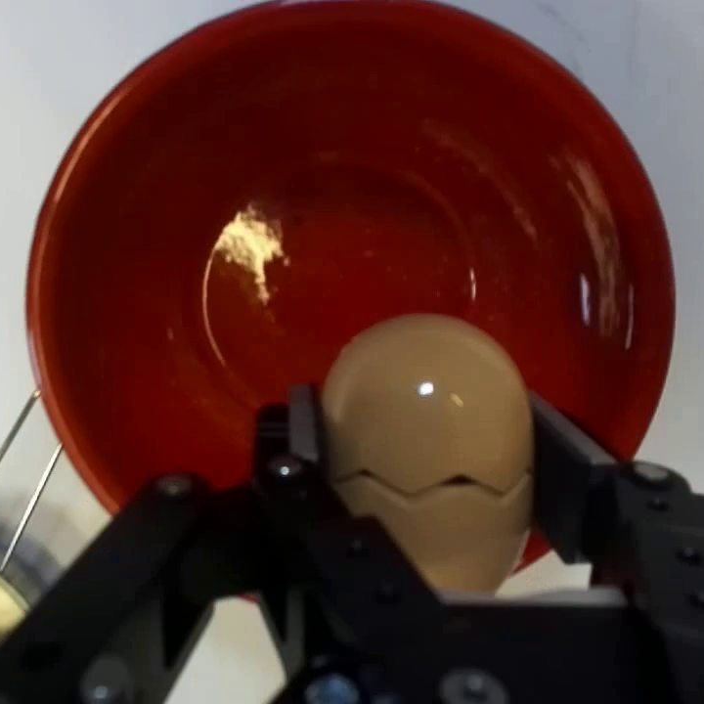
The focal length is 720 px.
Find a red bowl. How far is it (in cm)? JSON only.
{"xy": [351, 167], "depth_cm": 22.1}
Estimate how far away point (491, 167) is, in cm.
20.6
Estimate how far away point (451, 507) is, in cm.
14.3
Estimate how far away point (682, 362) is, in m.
0.241
